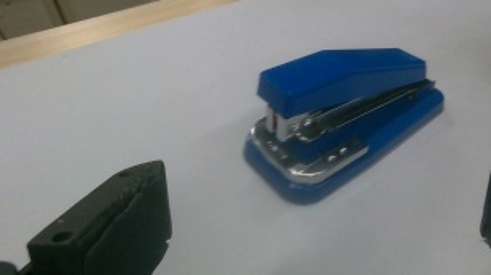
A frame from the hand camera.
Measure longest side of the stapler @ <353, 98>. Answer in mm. ~115mm
